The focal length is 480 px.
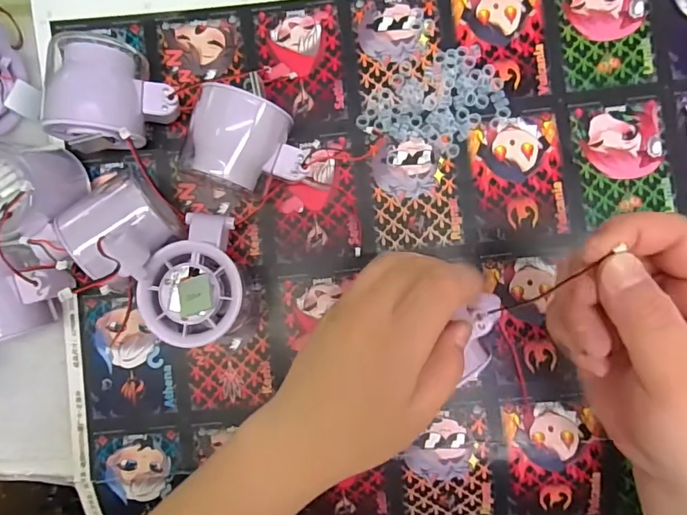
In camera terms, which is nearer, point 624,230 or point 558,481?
point 624,230

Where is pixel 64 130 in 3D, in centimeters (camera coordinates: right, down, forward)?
(-16.9, -7.7, 28.1)

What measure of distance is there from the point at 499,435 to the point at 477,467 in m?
0.025

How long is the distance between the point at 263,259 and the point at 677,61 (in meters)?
0.298

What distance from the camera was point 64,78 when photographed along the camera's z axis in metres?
0.276

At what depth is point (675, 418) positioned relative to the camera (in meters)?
0.188

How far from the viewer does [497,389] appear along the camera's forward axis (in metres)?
0.314

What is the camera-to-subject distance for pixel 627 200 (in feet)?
1.045

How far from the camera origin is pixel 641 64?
0.325 m

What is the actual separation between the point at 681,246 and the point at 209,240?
0.229 meters

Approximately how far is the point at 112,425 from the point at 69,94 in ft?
0.701

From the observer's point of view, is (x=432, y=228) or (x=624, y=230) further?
(x=432, y=228)

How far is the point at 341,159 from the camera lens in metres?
0.324

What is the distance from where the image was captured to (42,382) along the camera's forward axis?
0.314 m

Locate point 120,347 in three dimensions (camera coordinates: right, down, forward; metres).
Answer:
(-0.151, 0.061, 0.315)

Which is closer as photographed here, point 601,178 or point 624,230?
point 624,230

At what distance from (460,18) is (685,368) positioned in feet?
0.820

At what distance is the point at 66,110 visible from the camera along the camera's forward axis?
0.278m

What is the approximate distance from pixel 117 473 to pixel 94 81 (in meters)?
0.253

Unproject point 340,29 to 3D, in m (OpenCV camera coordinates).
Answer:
(-0.003, -0.155, 0.327)

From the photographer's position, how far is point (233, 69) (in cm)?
32.7
